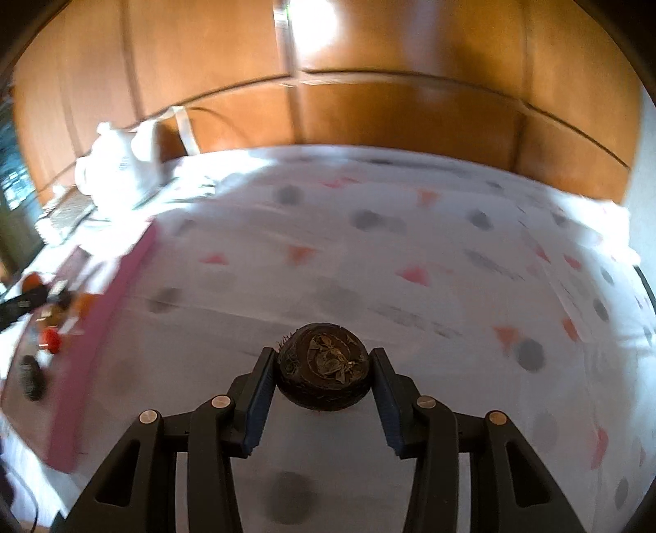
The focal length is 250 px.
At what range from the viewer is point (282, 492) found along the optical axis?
96 millimetres

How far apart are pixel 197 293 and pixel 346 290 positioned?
124 millimetres

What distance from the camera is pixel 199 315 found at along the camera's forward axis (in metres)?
0.180

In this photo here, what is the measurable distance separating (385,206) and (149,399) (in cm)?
28.2

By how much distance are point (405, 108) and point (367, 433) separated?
1.373 feet

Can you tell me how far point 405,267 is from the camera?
20.8 centimetres

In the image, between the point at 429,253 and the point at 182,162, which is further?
the point at 182,162

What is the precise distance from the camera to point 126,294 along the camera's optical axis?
196 millimetres

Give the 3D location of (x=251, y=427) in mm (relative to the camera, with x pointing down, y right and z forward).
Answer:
(46, -23, 71)

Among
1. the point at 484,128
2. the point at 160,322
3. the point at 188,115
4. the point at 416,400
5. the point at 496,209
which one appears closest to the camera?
the point at 416,400

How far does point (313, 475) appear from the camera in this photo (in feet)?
0.340

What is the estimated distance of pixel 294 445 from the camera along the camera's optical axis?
0.116 meters

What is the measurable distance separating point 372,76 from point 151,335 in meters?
0.435

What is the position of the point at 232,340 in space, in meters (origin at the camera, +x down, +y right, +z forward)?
(0.037, -0.062, 0.165)

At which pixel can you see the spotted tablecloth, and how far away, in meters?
(410, 254), 0.218 meters

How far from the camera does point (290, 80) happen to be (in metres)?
0.311

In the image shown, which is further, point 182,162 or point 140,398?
point 182,162

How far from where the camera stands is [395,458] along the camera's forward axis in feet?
0.352

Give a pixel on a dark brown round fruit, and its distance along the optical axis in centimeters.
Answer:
(324, 369), 10.2 centimeters
